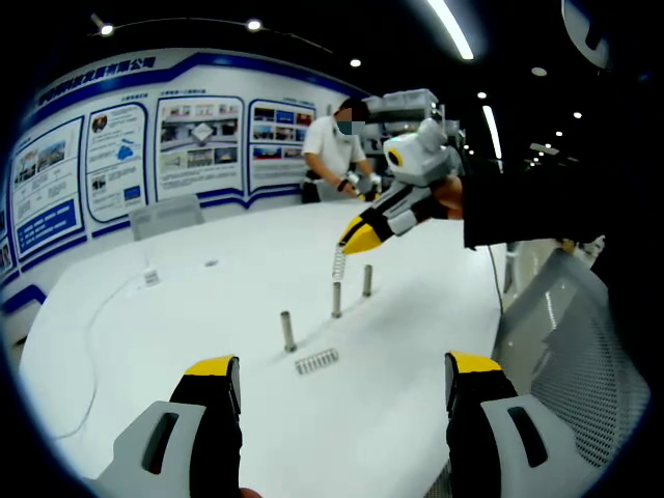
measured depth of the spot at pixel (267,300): 0.369 metres.
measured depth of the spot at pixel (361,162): 1.654 metres.
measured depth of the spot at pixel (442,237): 0.770 metres.
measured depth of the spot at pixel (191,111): 1.433 metres.
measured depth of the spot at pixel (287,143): 2.397 metres.
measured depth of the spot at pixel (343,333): 0.297 metres.
